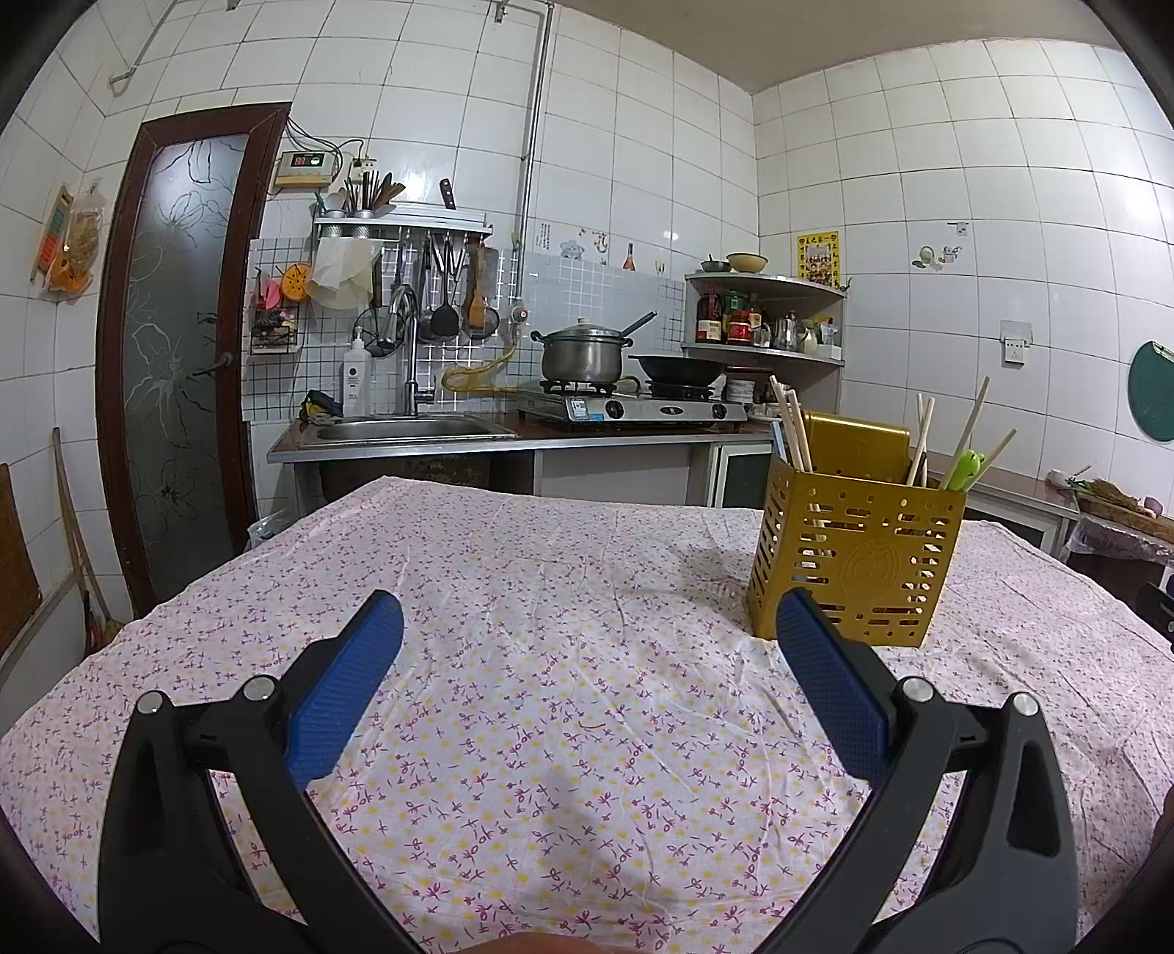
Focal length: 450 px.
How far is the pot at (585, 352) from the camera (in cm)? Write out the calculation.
Actual span ≈ 17.4 cm
Edge pixels: (593, 325), (602, 383)
Span in pixels = √((602 - 593)² + (383 - 325)²) = 59 px
Distance from the camera = focal length · actual span / span in pixels = 450 · 17.4 / 59 = 132.7 cm
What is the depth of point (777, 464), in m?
0.32
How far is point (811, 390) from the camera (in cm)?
194.4
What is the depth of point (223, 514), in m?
1.14
